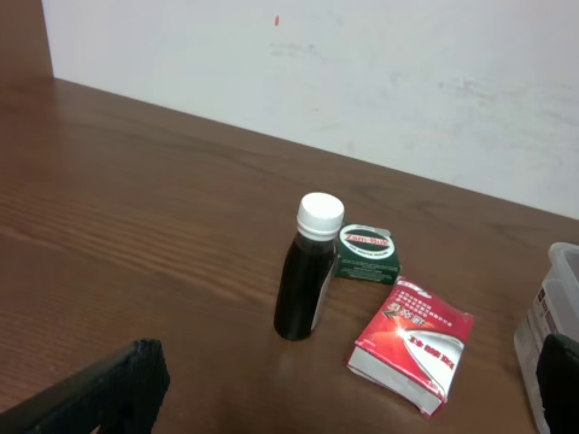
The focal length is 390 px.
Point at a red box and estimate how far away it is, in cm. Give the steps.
Location: (405, 356)
Edge pixels: (372, 320), (455, 369)
Size in pixels = sqrt((455 - 372)^2 + (369 - 320)^2) = 96 px
Physical size: about 6.6 cm
Distance = focal length * physical size / size in pixels = 390 * 6.6 / 96 = 26.8 cm
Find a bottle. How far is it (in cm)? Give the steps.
Location: (306, 275)
Edge pixels: (284, 261), (331, 272)
Size in pixels = sqrt((331 - 284)^2 + (272 - 261)^2) = 48 px
Physical size: about 3.4 cm
Distance = focal length * physical size / size in pixels = 390 * 3.4 / 48 = 27.6 cm
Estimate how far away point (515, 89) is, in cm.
53.7
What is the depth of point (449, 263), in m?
0.439
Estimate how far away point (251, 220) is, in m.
0.425
